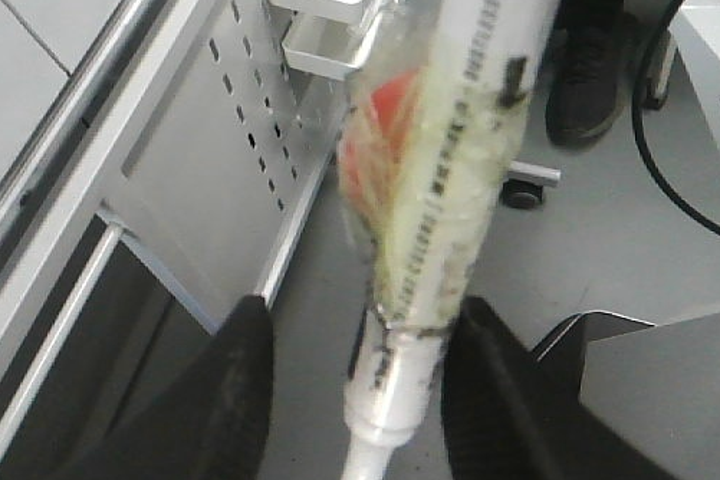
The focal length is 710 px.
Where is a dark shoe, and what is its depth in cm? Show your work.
Location: (581, 111)
Endpoints: (579, 142), (587, 28)
Size in the image = sqrt((587 - 579)**2 + (142 - 28)**2) = 114 px
Actual size ~ 19.2 cm
Distance from the camera = focal length * actual size / size in the image = 710 * 19.2 / 114 = 119.6 cm
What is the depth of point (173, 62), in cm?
44.8
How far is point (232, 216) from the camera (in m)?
0.624
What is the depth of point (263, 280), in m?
0.742
